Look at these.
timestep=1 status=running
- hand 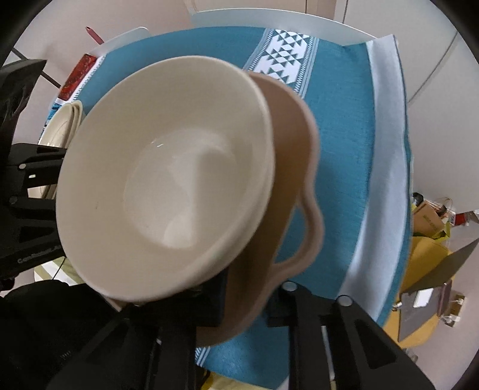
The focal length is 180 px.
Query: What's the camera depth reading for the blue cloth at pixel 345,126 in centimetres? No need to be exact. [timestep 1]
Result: 13
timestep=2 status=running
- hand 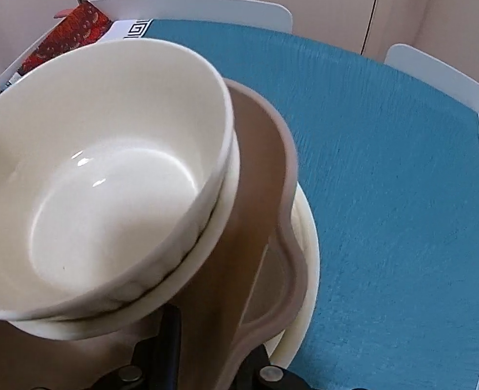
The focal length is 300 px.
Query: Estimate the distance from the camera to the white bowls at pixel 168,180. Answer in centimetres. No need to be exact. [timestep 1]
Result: 12
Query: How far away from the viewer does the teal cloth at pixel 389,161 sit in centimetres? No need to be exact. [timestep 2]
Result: 21
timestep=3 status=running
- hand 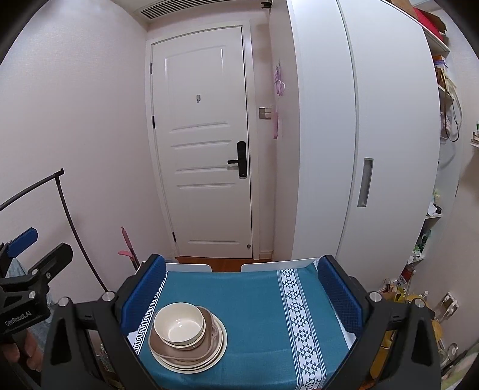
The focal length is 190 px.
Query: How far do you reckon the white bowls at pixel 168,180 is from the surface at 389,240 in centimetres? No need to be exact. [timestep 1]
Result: 15
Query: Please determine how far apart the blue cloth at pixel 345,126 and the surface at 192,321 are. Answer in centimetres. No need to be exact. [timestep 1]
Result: 18
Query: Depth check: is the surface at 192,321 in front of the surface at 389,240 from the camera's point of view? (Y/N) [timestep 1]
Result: Y.
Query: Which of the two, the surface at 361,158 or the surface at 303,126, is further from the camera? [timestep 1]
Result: surface at 361,158
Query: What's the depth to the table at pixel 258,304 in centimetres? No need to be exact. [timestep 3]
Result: 49
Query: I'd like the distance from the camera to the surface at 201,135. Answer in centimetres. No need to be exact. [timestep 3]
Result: 140
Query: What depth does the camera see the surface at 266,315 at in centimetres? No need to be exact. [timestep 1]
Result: 7
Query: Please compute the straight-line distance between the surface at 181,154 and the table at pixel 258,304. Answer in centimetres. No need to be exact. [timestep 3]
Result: 130
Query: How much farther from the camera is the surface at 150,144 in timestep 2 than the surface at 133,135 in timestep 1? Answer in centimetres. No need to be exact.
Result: 4
